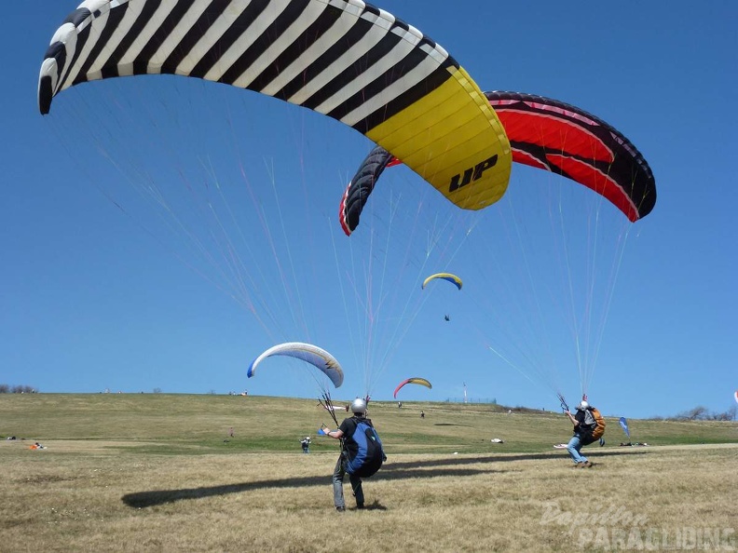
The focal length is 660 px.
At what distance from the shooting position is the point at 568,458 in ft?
49.1

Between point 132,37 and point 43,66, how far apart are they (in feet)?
6.28

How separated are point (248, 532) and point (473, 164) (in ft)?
26.1

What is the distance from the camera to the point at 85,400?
6209 cm

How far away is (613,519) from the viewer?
784cm

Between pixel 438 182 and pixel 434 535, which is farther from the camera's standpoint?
pixel 438 182

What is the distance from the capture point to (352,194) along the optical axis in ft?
48.5

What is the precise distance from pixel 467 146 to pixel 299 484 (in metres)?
6.71

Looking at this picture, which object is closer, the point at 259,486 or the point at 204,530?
the point at 204,530

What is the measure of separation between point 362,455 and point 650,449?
1272 centimetres

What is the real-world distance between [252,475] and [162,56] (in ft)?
23.5

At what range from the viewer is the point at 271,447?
29.3 metres

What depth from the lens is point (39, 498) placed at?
921 centimetres

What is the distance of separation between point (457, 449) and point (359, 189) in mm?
13030

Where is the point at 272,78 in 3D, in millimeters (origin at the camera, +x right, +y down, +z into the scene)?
(-1642, -3370, 11266)

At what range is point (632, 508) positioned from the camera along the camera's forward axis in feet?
27.4

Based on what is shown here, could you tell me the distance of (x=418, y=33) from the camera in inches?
428

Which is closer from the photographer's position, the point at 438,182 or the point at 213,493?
the point at 213,493

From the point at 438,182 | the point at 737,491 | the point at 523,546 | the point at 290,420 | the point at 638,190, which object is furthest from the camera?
the point at 290,420

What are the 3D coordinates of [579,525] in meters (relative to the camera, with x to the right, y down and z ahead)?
(2.43, 2.88, 7.65)

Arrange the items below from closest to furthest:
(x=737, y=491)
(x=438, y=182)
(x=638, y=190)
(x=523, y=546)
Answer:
(x=523, y=546), (x=737, y=491), (x=438, y=182), (x=638, y=190)

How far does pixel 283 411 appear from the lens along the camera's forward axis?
58.1 m

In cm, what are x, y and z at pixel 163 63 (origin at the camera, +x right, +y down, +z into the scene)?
(-328, -340, 1057)
